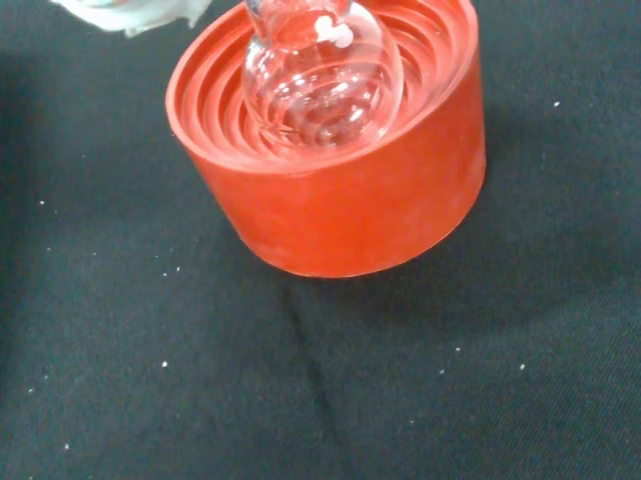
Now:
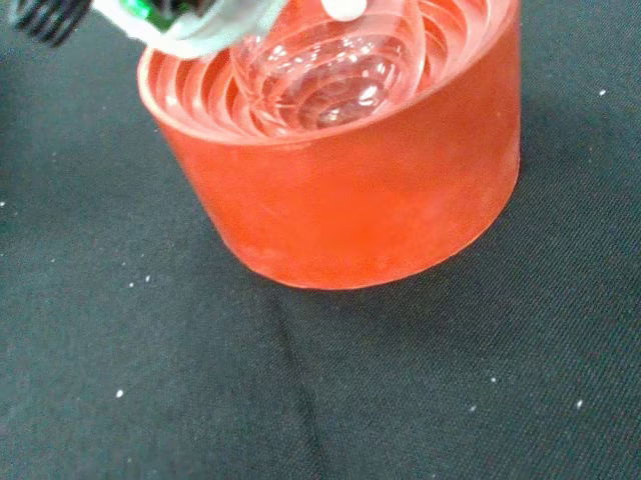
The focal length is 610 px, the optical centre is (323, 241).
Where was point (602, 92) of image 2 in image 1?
[556, 103]
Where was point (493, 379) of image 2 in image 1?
[458, 349]
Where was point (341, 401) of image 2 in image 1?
[341, 368]
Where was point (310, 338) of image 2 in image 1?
[316, 318]
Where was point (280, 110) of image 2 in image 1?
[286, 131]
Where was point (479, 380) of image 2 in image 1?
[447, 350]
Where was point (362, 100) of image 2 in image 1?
[352, 119]
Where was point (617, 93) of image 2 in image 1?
[569, 104]
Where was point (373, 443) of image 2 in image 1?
[366, 400]
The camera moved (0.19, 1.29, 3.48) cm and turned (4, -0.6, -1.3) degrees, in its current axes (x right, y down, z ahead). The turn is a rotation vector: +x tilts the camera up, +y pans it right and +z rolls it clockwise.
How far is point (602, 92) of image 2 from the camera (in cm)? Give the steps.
In image 1: (556, 103)
Lens distortion: small
With the camera's turn undone = (556, 103) rotated by (-4, 0.6, 1.3) degrees = (563, 152)
Shift in y = 152 - 92 = 60 px
Pixels from centre = 152 - 241 = -89 px
Depth = (focal length * move down - pixels from centre * move ahead) / shift = (610 * 1.29 - (-89) * 3.48) / 60 = (786.9 - (-309.72)) / 60 = 1096.62 / 60 = 18.3 cm
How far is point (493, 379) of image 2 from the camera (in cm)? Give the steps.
In image 1: (458, 349)
Lens distortion: small
With the camera's turn undone = (458, 349) rotated by (-4, 0.6, 1.3) degrees = (464, 397)
Shift in x = 464 - 493 = -29 px
Pixels from centre = 464 - 323 = 141 px
Depth = (focal length * move right - pixels from centre * move ahead) / shift = (610 * 0.19 - 141 * 3.48) / (-29) = (115.9 - 490.68) / (-29) = -374.78 / (-29) = 12.9 cm
